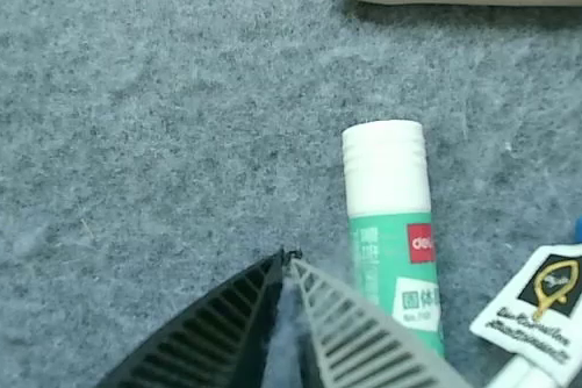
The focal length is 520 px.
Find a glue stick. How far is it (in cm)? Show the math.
Pixel: (387, 188)
Opposite edges: (350, 242), (432, 235)
Apparent size = √((432 - 350)² + (242 - 235)²) = 82 px
True size ≈ 2.0 cm
Depth = focal length × true size / apparent size = 520 × 2.0 / 82 = 12.7 cm
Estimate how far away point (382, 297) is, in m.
0.12
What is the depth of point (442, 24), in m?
0.14
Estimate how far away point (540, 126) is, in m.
0.13
